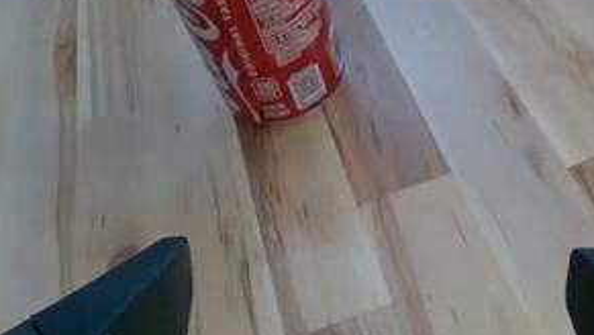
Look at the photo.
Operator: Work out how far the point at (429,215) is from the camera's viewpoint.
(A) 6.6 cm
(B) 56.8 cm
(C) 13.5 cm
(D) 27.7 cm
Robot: (D) 27.7 cm
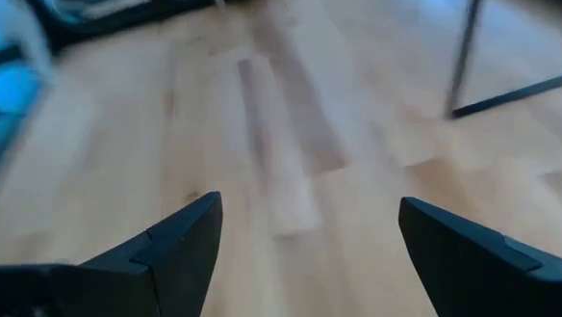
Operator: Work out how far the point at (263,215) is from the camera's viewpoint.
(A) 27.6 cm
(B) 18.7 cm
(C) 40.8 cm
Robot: (A) 27.6 cm
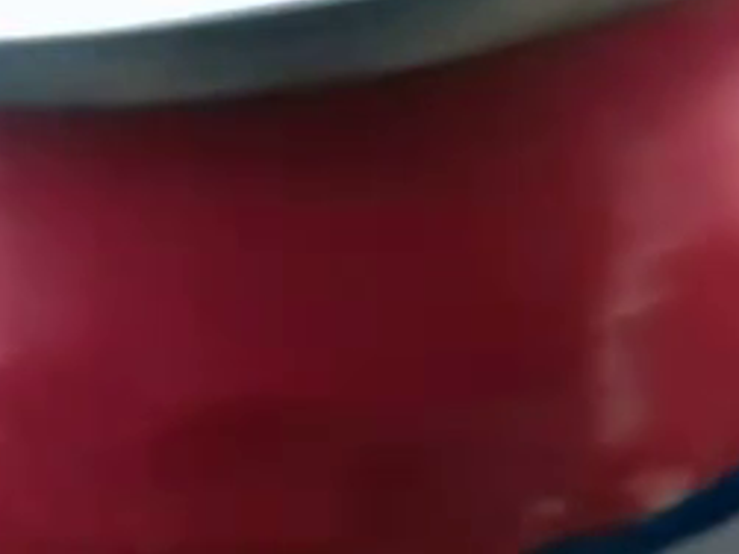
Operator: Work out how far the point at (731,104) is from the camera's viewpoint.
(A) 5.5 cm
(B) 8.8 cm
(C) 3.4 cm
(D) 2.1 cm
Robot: (A) 5.5 cm
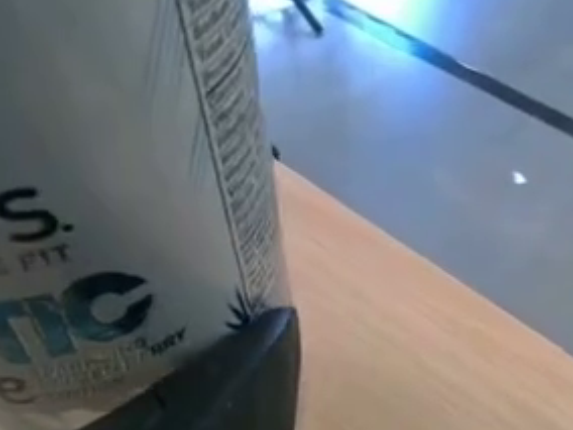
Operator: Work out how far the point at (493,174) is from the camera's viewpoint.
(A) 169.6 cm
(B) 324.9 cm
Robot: (A) 169.6 cm
